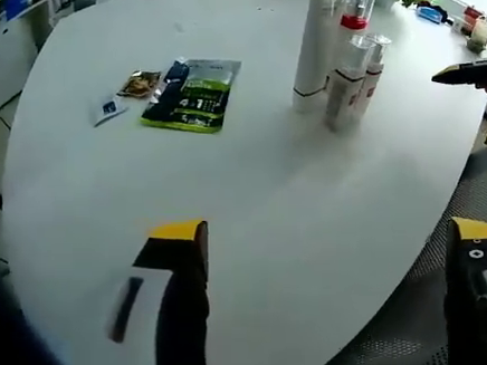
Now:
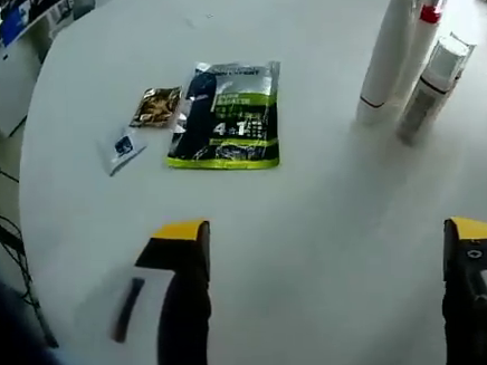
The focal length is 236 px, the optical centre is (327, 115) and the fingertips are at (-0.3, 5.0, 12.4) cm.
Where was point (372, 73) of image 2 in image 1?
[300, 66]
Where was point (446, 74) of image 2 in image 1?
[355, 65]
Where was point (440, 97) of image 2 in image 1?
[351, 85]
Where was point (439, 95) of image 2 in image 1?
[350, 83]
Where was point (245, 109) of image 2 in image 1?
[206, 92]
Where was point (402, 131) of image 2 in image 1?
[326, 117]
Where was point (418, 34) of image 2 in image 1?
[341, 38]
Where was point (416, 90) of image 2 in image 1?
[332, 81]
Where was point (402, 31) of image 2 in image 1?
[318, 32]
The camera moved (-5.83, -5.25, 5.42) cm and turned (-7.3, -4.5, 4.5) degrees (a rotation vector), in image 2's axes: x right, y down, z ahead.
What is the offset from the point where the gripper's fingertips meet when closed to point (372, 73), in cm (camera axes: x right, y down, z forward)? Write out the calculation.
Same point in image 1: (300, 66)
Lens distortion: small
With the camera's turn undone = (300, 66) rotated by (7.3, 4.5, -4.5) degrees = (313, 36)
Shift in x = 313 - 372 = -59 px
Pixels from centre = 313 - 327 = -14 px
Depth = (focal length · move right - pixels from centre · move ahead) / shift = (236 · (-5.83) - (-14) · 5.42) / (-59) = (-1375.88 - (-75.88)) / (-59) = -1300 / (-59) = 22.0 cm
Right of the camera ≈ 4.3 cm
Down from the camera ≈ -4.1 cm
Offset = (right, down, depth) - fingertips = (4.3, -4.1, 22.0) - (-0.3, 5.0, 12.4) = (4.6, -9.1, 9.6) cm
Between the fingers? no
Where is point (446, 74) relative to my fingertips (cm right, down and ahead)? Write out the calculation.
Same point in image 1: (355, 65)
Lens distortion: too large to triangulate
Estimated depth ≈ 18.0 cm
Right of the camera ≈ 10.1 cm
Down from the camera ≈ -3.5 cm
Offset = (right, down, depth) - fingertips = (10.1, -3.5, 18.0) - (-0.3, 5.0, 12.4) = (10.4, -8.5, 5.6) cm
Between the fingers? no
